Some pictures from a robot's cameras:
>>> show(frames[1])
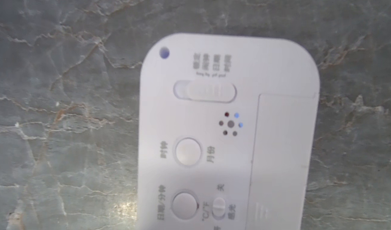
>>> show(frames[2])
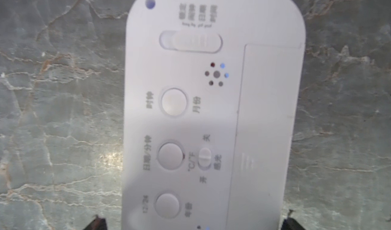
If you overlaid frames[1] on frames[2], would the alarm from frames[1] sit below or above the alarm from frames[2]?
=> Below.
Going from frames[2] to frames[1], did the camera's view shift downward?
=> No.
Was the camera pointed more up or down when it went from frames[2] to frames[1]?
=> Up.
